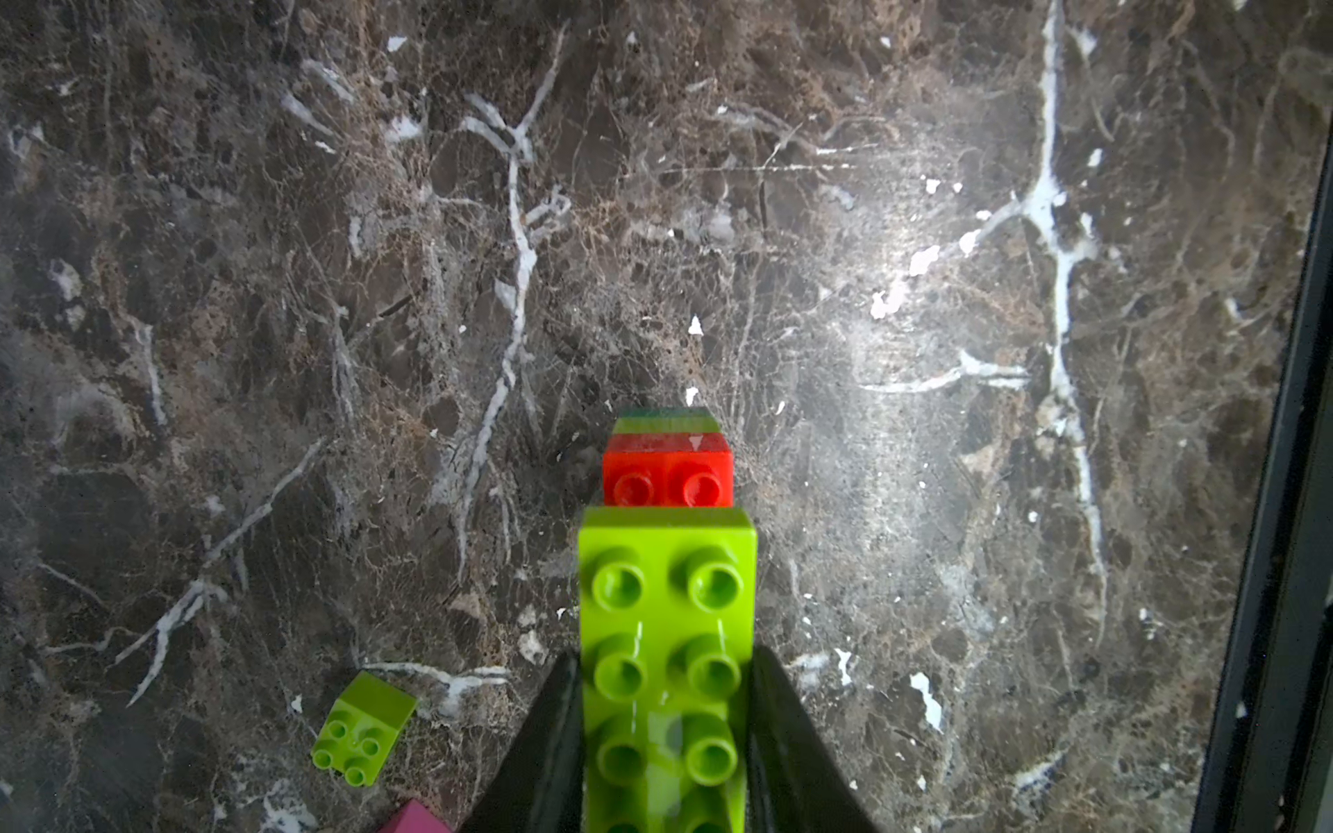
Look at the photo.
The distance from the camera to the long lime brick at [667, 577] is 81 mm.
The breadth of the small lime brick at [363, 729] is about 32 mm.
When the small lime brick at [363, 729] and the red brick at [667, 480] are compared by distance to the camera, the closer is the red brick.
